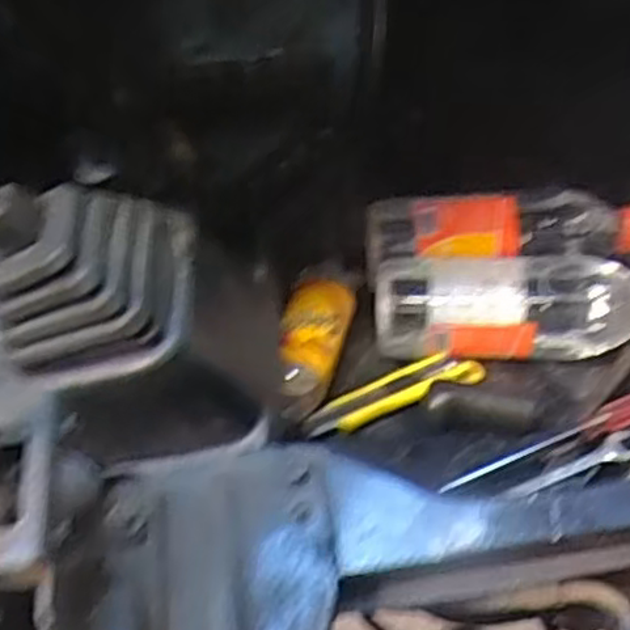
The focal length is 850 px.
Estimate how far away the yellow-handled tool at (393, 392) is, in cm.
71.8
